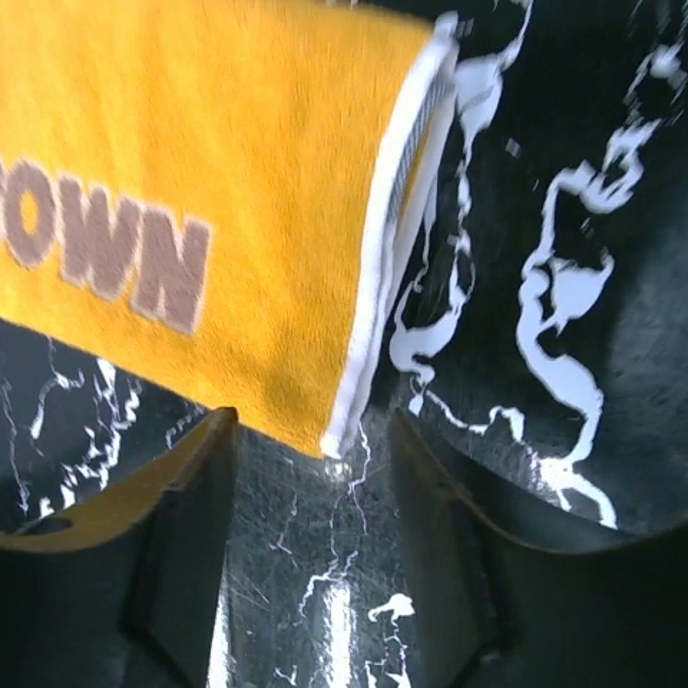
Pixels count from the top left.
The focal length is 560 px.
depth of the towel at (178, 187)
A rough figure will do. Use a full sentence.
The distance from the camera to the towel is 7 in.
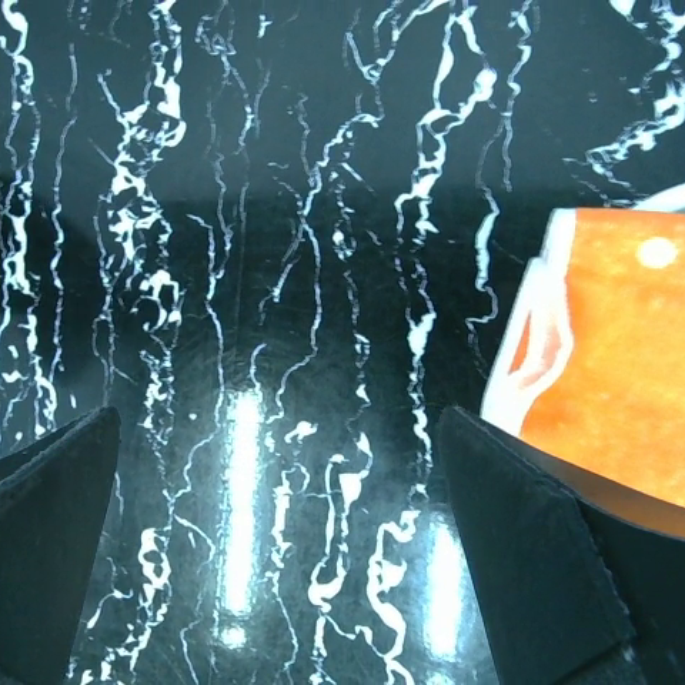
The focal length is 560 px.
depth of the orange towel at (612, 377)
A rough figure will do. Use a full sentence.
The distance from the camera to the orange towel at (612, 377) is 9 in.
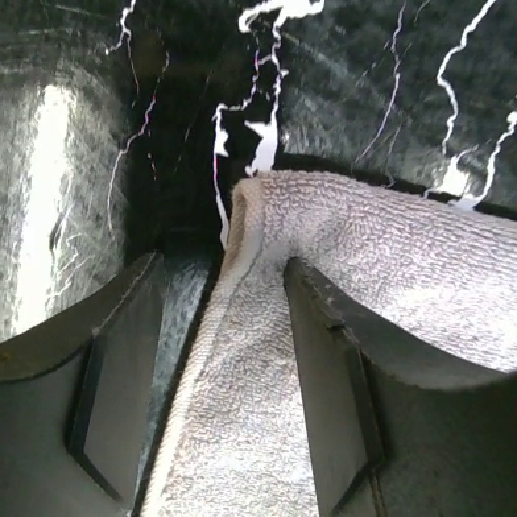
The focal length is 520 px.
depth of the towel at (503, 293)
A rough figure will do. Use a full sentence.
The distance from the camera to the towel is 6 in.
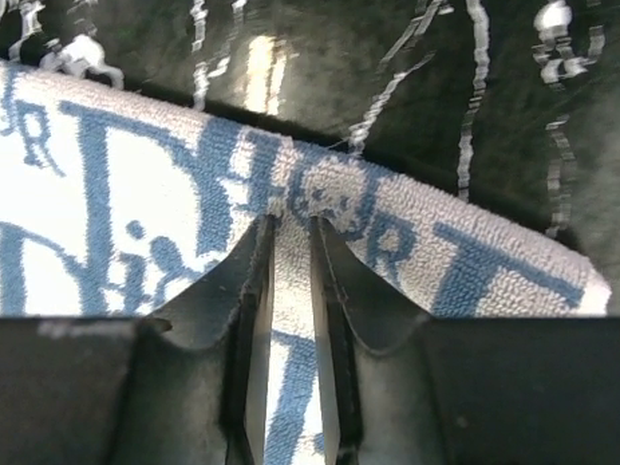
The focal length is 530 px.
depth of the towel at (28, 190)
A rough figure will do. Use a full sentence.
The distance from the camera to the towel is 7 in.
